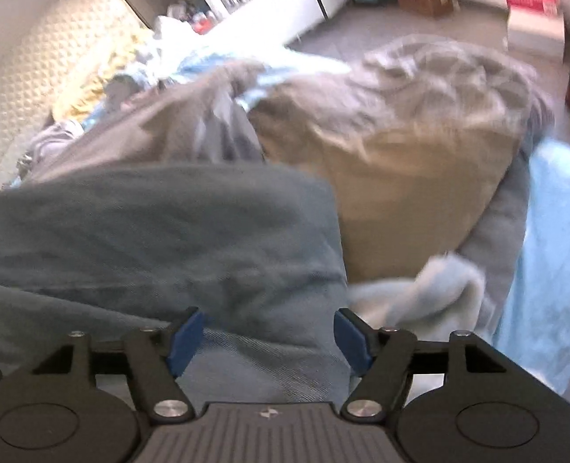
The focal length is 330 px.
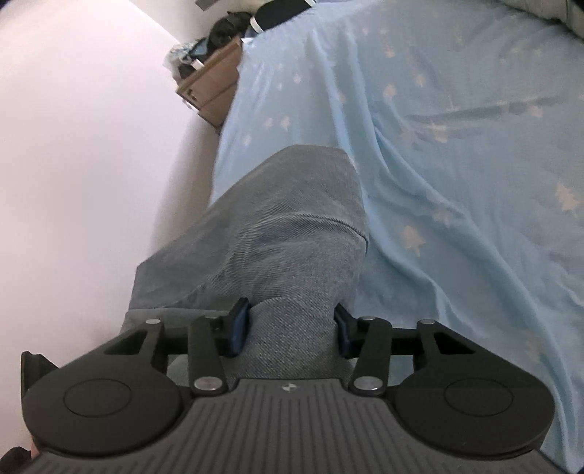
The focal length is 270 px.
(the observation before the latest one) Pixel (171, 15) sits 1160 mm from the camera.
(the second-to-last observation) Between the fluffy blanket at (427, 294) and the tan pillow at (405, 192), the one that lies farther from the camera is the tan pillow.
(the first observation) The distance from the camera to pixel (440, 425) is 52 mm.
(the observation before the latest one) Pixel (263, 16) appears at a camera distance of 1218 mm.
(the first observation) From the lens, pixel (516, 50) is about 959 mm away.
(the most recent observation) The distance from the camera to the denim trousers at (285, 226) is 134 mm.
